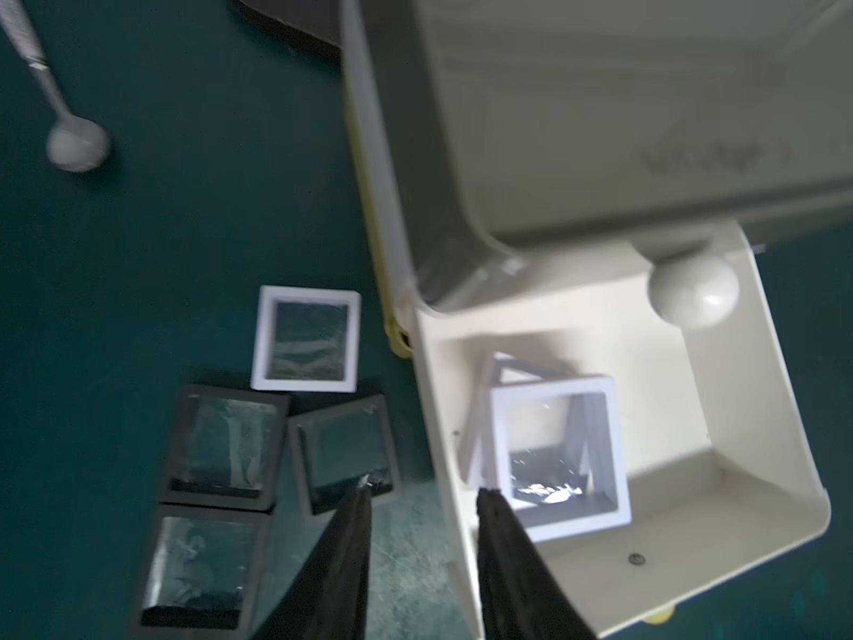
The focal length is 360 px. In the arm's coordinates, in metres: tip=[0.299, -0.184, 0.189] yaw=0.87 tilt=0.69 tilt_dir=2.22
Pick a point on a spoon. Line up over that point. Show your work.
Spoon: at (76, 141)
Spot straight below the gripper: (385, 435)
Error right in the picture ≈ -0.219 m
Error up in the picture ≈ 0.192 m
Picture right, in the arm's axes = (cos(yaw), sin(yaw)) = (cos(0.87), sin(0.87)) = (0.645, 0.764)
Picture up, in the arm's axes = (-sin(yaw), cos(yaw)) = (-0.764, 0.645)
Move = error right × picture right + error up × picture up = -0.219 × (0.645, 0.764) + 0.192 × (-0.764, 0.645) = (-0.288, -0.043) m
Goal = tip + move = (0.299, -0.184) + (-0.288, -0.043) = (0.011, -0.227) m
Distance to move = √((-0.288)² + (-0.043)²) = 0.291 m
Lined up before the move (within 0.02 m)? 0.291 ≥ 0.02, so no
